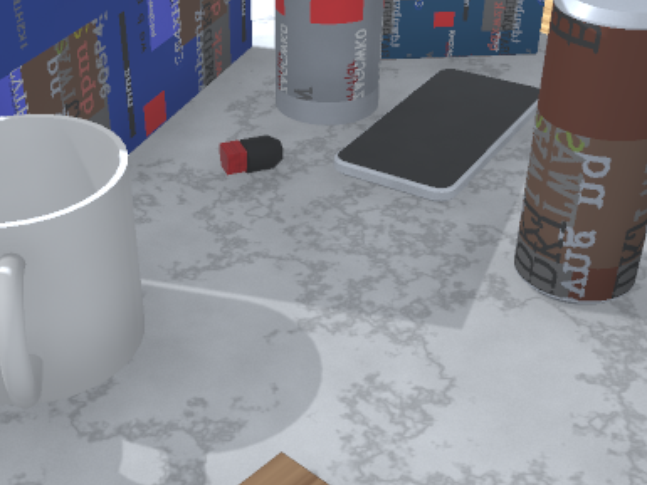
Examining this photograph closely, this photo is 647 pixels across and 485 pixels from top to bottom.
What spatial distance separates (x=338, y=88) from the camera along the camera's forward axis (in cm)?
57.2

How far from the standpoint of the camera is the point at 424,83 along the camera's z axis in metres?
0.617

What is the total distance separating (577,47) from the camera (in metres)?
0.380

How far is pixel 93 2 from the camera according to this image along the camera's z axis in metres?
0.481

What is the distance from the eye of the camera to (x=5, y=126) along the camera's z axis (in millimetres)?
404

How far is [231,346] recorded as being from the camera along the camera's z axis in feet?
1.349

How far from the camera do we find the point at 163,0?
54.9 cm
